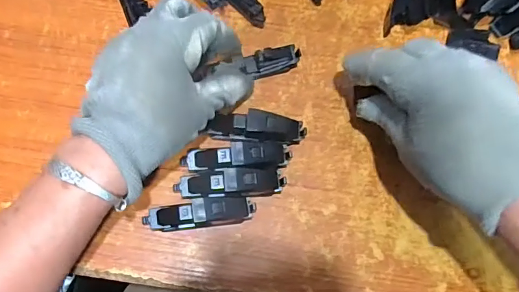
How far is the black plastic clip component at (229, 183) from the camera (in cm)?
32.4
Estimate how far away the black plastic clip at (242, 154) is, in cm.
32.7
